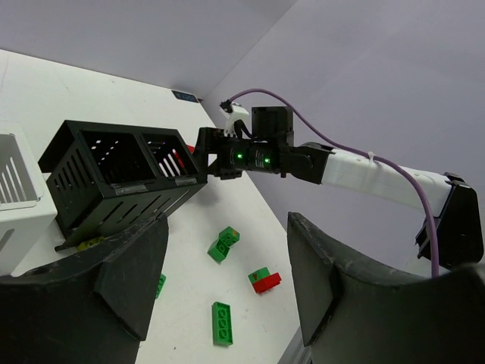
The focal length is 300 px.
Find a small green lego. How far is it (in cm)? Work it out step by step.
Position in the image: (221, 310)
Opposite edges: (221, 303), (223, 345)
Size in pixels = √((223 − 221)² + (345 − 303)²) = 42 px
True size ≈ 6.5 cm
Distance = focal length × true size ÷ size in pixels = 300 × 6.5 ÷ 42 = 46.4 cm
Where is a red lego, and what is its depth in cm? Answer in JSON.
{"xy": [271, 280], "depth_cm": 61.5}
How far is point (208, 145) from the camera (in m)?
0.559
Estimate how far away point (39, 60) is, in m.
0.541
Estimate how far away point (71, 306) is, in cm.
6.4
